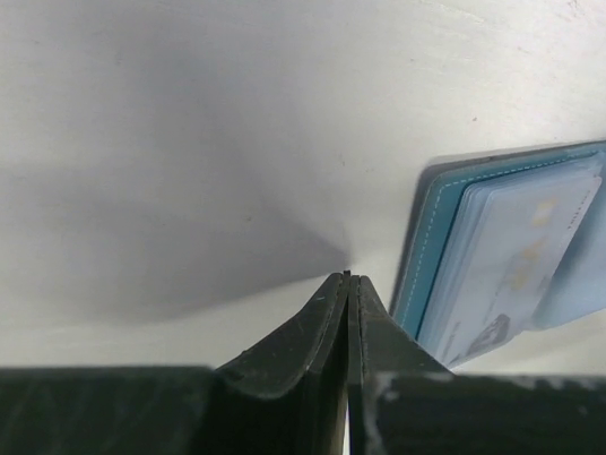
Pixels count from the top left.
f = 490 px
Quick one: depth of the spot at pixel (x=469, y=345)? 19.5 cm
Quick one: depth of the spot at pixel (x=106, y=206)? 11.8 cm
Quick one: depth of the spot at pixel (x=84, y=290)? 12.9 cm
Quick one: depth of the spot at pixel (x=449, y=73)? 12.7 cm
